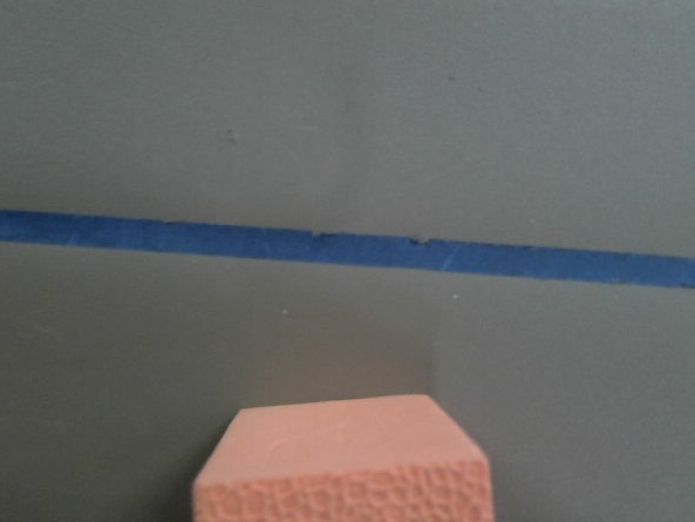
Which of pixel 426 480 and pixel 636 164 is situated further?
pixel 636 164

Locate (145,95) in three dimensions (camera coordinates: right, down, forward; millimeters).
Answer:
(-63, -51, 168)

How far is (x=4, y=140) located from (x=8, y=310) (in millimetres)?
53

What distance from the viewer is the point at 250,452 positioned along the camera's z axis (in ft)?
0.418

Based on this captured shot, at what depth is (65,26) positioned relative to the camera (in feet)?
0.550

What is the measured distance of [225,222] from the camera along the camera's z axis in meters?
0.169

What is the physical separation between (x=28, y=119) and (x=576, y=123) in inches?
6.74

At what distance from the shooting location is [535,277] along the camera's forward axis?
0.173 metres

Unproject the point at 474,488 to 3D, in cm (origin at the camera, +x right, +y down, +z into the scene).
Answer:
(2.6, 4.7, 11.3)

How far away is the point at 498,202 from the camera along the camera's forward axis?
172 millimetres

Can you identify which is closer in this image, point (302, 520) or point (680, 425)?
point (302, 520)

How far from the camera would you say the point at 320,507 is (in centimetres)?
11.0

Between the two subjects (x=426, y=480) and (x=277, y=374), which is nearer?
(x=426, y=480)

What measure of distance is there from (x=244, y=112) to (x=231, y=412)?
9.4 centimetres

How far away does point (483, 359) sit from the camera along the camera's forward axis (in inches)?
6.77

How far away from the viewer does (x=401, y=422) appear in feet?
0.472

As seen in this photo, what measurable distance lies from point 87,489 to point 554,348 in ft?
0.499

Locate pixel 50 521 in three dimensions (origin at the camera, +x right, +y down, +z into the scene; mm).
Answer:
(-92, 81, 167)

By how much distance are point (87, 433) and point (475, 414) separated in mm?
121

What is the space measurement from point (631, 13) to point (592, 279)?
8.6 cm

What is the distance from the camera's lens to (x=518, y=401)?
0.172 meters
